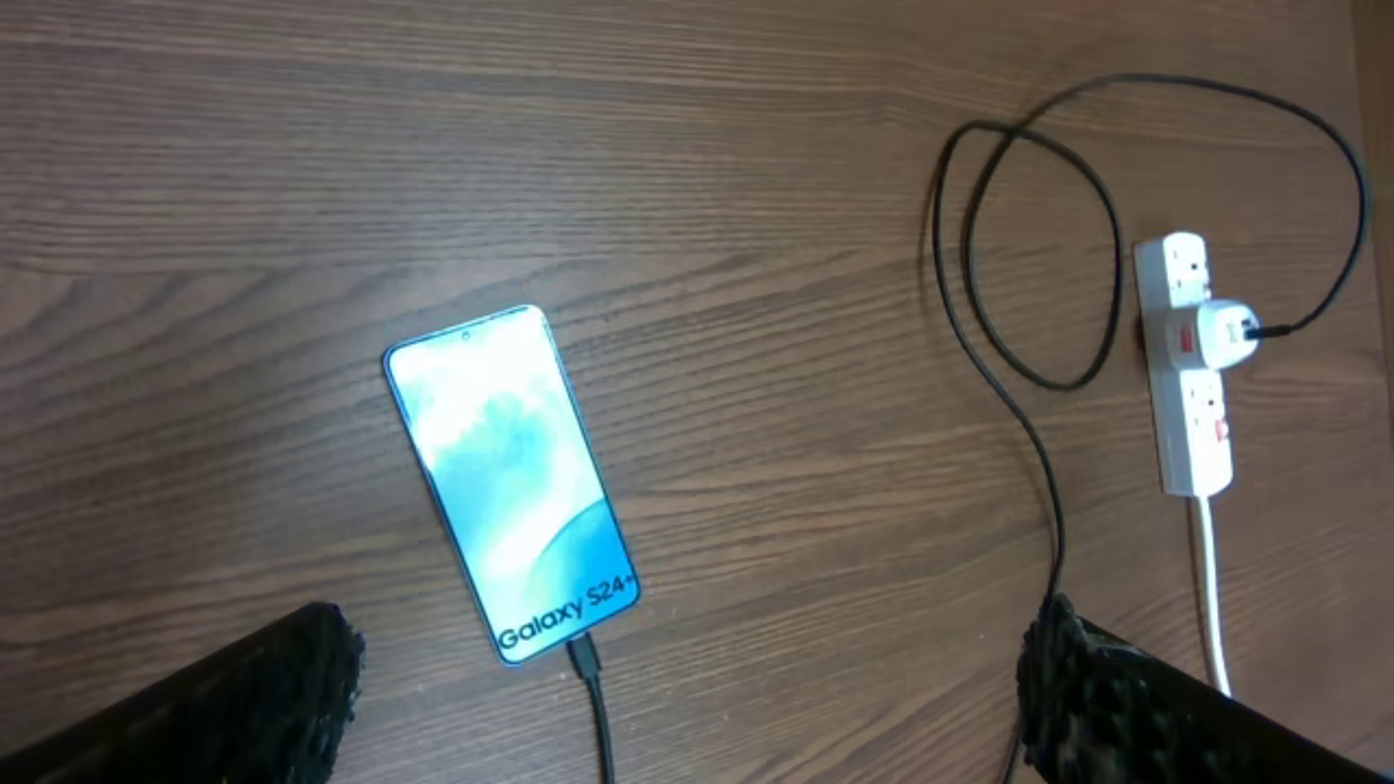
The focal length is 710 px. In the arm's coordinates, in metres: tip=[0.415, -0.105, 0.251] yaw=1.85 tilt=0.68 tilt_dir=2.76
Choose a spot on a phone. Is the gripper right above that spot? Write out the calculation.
Phone: at (475, 377)
Spot straight below the gripper: (446, 496)
Error right in the picture ≈ 0.011 m
Error up in the picture ≈ 0.055 m
Picture right, in the arm's axes = (cos(yaw), sin(yaw)) = (cos(1.85), sin(1.85)) = (-0.276, 0.961)
Picture up, in the arm's axes = (-sin(yaw), cos(yaw)) = (-0.961, -0.276)
Move = error right × picture right + error up × picture up = 0.011 × (-0.276, 0.961) + 0.055 × (-0.961, -0.276) = (-0.056, -0.005) m
New position = tip + move = (0.415, -0.105) + (-0.056, -0.005) = (0.359, -0.110) m
Length of the move = √((-0.056)² + (-0.005)²) = 0.056 m
Lined up (within 0.02 m)? 0.056 ≥ 0.02, so no
